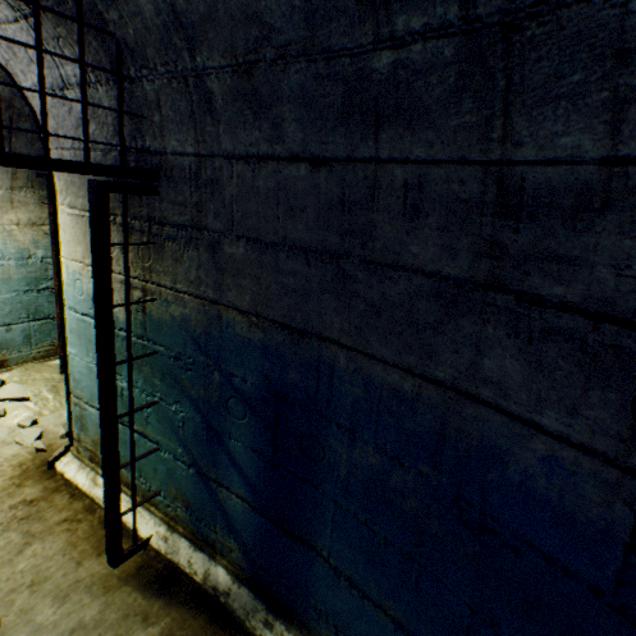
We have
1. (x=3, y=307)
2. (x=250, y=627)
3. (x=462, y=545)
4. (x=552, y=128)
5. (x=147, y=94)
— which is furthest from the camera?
(x=3, y=307)

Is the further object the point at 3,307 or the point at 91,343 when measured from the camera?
the point at 3,307

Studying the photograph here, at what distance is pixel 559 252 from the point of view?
95cm

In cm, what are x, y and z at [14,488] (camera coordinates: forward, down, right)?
(303, 116, -207)

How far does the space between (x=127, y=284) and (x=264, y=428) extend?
0.99m

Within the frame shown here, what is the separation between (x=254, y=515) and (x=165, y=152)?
1.82 m

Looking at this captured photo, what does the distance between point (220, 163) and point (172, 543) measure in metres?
2.17

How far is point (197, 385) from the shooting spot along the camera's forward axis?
221cm

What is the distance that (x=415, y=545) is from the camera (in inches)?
57.4

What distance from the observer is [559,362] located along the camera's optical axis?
0.99 meters

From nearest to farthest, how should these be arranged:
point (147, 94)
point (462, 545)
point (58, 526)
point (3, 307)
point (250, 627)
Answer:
point (462, 545)
point (147, 94)
point (250, 627)
point (58, 526)
point (3, 307)

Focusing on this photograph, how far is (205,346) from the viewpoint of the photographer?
211 cm

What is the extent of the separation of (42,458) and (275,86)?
10.9 feet

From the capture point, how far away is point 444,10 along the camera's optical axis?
38.5 inches

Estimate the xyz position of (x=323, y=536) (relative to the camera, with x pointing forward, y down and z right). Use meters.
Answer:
(1.82, 0.94, 0.03)

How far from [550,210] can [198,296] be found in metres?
1.61

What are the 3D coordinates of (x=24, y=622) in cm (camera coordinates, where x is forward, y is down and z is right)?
(216, 147, -141)

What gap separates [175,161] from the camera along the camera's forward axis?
6.45ft

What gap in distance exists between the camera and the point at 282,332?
1.77m

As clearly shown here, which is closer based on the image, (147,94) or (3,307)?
(147,94)

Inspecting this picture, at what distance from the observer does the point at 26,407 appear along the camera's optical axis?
154 inches

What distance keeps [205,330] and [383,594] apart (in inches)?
54.1

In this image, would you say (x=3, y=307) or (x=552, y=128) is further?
(x=3, y=307)
